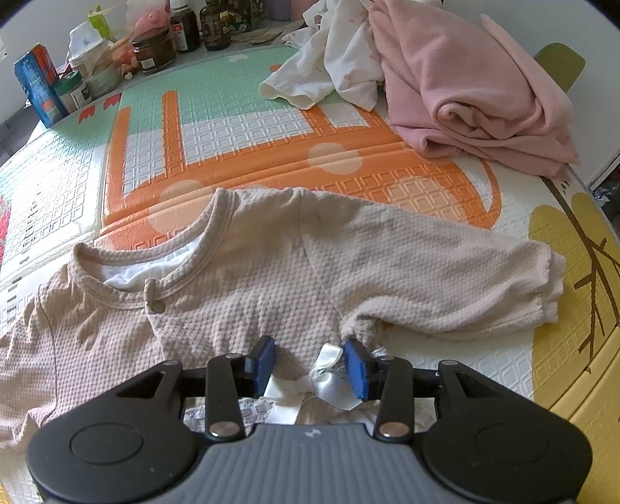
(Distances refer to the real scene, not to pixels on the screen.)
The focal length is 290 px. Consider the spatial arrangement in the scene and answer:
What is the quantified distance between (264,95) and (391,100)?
0.140 m

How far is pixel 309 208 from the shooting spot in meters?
0.184

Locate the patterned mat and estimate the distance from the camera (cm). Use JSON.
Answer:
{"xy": [240, 128], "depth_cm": 26.2}

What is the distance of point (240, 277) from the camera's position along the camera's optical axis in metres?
0.177

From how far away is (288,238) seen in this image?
185mm

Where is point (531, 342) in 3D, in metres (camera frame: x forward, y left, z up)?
(0.176, -0.173, -0.054)

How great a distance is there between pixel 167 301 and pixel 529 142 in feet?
1.200

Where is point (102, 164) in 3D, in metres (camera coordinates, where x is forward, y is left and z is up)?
(0.240, 0.228, 0.119)

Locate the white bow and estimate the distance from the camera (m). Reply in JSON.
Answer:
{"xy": [326, 367], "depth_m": 0.150}

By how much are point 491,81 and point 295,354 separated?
0.314m

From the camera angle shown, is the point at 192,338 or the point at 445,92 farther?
the point at 445,92

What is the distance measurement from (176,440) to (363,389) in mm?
70

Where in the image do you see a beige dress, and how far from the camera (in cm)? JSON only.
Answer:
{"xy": [248, 294], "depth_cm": 17.2}

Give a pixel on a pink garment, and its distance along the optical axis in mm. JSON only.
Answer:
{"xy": [465, 77], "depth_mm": 208}

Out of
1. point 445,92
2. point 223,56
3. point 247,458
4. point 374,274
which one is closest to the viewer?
point 247,458

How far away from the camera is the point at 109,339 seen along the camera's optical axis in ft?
0.502

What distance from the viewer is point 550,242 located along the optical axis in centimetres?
21.4

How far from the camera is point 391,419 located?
0.065 m

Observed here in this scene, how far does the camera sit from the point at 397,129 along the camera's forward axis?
0.261m

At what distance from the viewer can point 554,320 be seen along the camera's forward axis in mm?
173

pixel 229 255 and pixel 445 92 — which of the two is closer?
pixel 229 255
